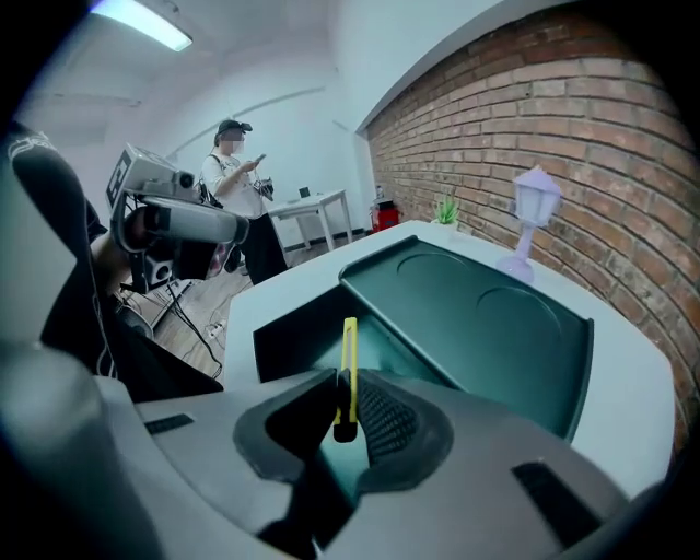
- Point to any tray.
- (287, 327)
- Locate a person and estimate the distance from the camera (centimetres).
- (238, 181), 92.0 cm
- Need the closer of the point at (335, 283) and the point at (471, 338) to the camera.
- the point at (471, 338)
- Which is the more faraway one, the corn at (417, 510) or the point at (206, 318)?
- not in this picture
- Need the farther of the point at (241, 350) and the point at (220, 163) from the camera.
- the point at (220, 163)
